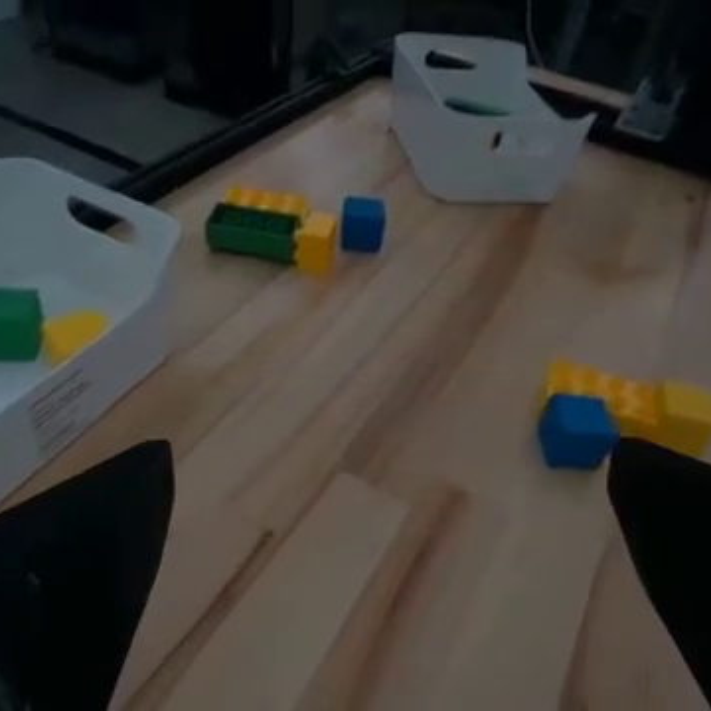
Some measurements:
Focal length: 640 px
If you reflected this image in a mirror held along its bottom edge, would the reflection show the blue cube at pixel (579, 435) to the left or right of the green block at pixel (4, 318)?
A. right
B. left
A
Would a gripper entering from the right border of the photo reach the yellow block at pixel (70, 332) sooner than one entering from the left border?
A. yes
B. no
B
If one sentence says the blue cube at pixel (579, 435) is not left of centre and another says the blue cube at pixel (579, 435) is not right of centre, which sentence is wrong, the first or the second?
A. the second
B. the first
A
If paint floods the photo upward from the bottom, does the blue cube at pixel (579, 435) stay clear of it longer than the green block at pixel (4, 318)?
A. yes
B. no
B
